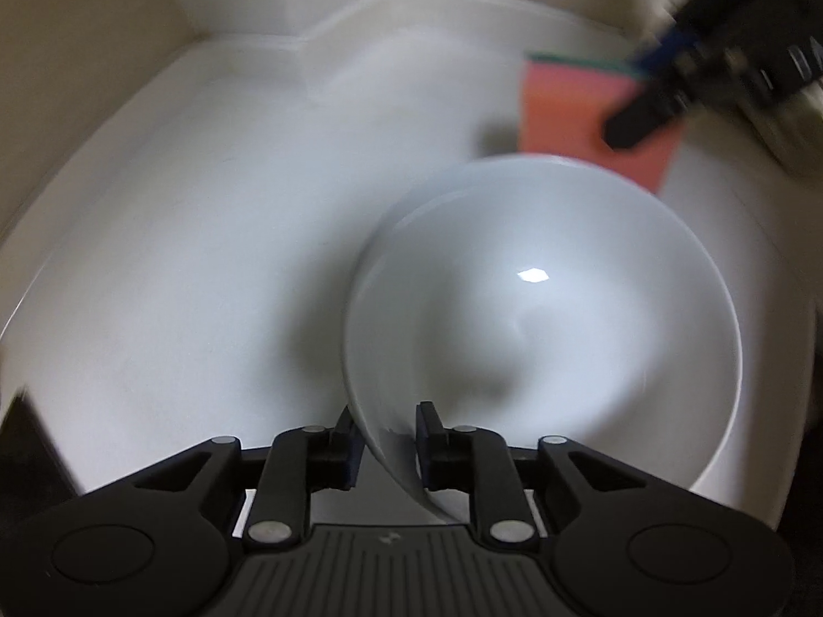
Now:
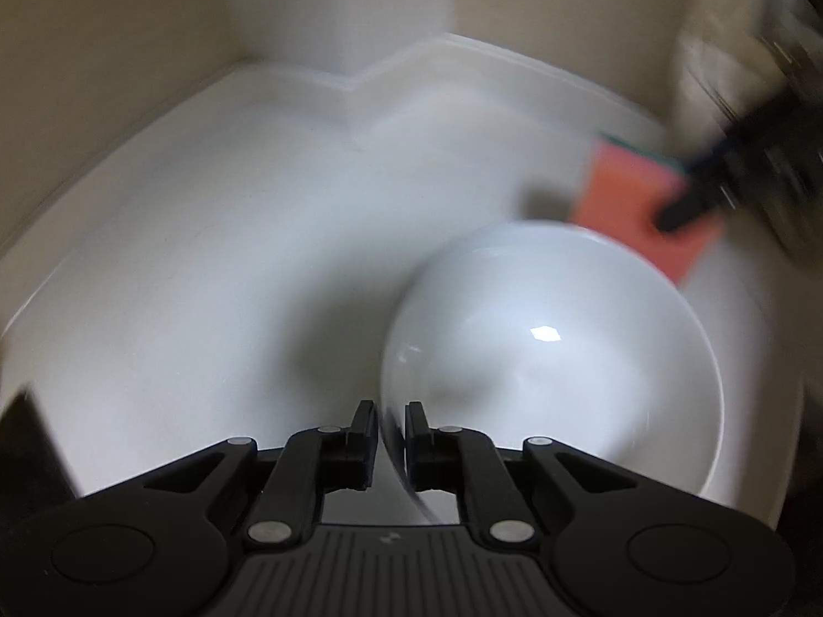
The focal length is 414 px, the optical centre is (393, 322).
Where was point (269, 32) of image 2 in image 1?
[217, 8]
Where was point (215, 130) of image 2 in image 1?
[176, 110]
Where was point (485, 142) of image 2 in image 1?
[444, 81]
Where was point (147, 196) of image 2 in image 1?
[117, 183]
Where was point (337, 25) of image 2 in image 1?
out of view
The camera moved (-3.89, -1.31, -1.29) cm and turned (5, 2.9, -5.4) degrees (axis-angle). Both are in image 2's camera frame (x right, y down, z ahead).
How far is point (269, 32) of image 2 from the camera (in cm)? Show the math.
Same point in image 1: (217, 8)
Lens distortion: too large to triangulate
Depth by eye: about 33.4 cm
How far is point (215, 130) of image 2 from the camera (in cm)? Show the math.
Same point in image 1: (176, 110)
Lens distortion: too large to triangulate
Depth by eye: about 36.8 cm
